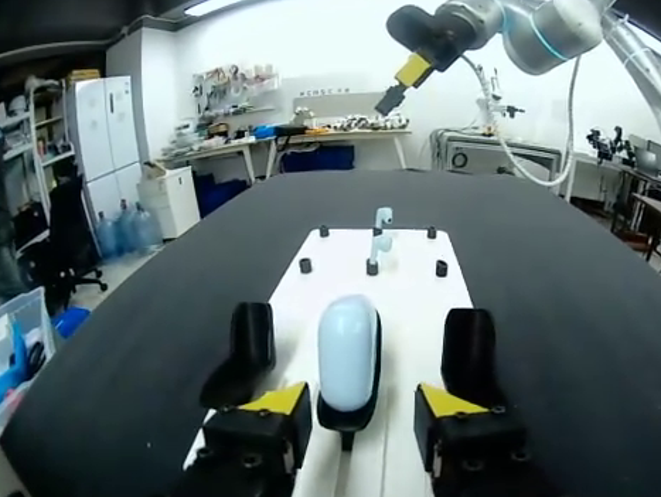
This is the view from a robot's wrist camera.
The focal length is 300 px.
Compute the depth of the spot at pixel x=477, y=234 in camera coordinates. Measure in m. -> 0.338 m
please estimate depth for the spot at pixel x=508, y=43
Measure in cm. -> 34.1 cm
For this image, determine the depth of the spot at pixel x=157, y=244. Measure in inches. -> 98.6 in
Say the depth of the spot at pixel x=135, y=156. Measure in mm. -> 2820 mm
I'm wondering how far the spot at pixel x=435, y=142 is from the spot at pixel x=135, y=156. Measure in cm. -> 324.5 cm
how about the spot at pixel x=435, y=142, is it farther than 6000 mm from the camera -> No
